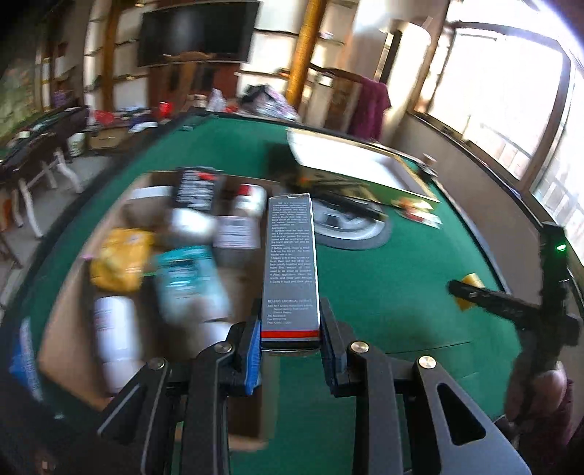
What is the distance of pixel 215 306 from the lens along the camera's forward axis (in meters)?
0.187

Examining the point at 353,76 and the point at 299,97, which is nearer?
the point at 353,76

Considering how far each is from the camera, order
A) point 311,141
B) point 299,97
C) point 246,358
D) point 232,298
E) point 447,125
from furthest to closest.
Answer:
point 299,97 > point 447,125 > point 311,141 > point 232,298 > point 246,358

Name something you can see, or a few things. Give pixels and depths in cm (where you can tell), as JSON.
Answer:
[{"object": "teal tube", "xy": [185, 281], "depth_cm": 19.2}, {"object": "long grey box", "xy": [291, 270], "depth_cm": 11.6}, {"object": "open cardboard box", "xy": [66, 310]}, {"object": "yellow packet", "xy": [118, 258], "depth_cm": 18.3}]

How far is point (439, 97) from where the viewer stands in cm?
135.6

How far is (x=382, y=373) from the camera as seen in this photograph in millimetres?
60

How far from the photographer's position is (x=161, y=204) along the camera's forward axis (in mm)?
241

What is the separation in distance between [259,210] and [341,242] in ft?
0.406

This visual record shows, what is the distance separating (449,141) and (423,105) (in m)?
0.657

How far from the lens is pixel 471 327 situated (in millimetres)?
253

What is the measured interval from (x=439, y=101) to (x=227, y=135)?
1.994 meters

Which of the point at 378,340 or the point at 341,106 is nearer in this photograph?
the point at 378,340

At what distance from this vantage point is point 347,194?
1.337 feet

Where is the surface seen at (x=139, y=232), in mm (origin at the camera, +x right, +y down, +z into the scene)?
(-172, -15, 211)

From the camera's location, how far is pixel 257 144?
1.656ft

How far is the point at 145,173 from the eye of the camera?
1.132 ft

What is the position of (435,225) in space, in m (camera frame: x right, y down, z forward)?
(0.323, -0.047, 0.427)

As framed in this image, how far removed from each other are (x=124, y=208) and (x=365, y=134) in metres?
1.305
